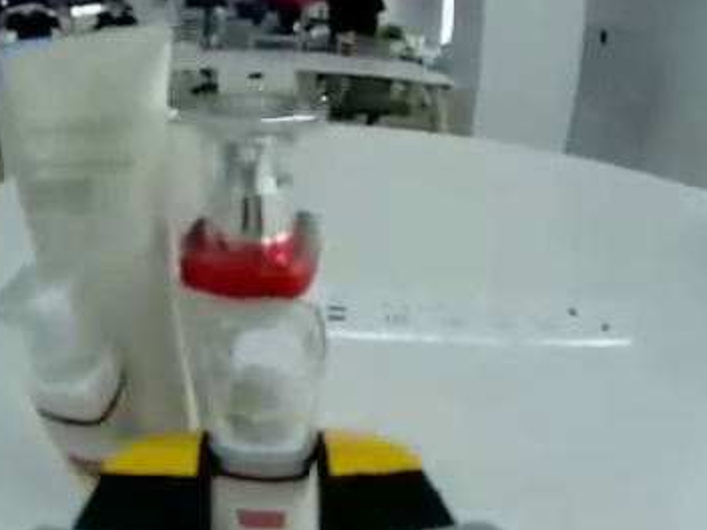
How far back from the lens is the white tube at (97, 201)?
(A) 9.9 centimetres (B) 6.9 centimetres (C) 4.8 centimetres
A
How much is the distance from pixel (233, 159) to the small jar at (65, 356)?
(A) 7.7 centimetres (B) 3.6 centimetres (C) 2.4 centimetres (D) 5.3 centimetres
A
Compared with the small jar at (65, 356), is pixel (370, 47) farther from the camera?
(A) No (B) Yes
B
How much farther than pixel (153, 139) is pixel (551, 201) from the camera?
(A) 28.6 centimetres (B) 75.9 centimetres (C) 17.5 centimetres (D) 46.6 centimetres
D
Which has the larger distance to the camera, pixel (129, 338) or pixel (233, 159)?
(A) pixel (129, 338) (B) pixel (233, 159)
A
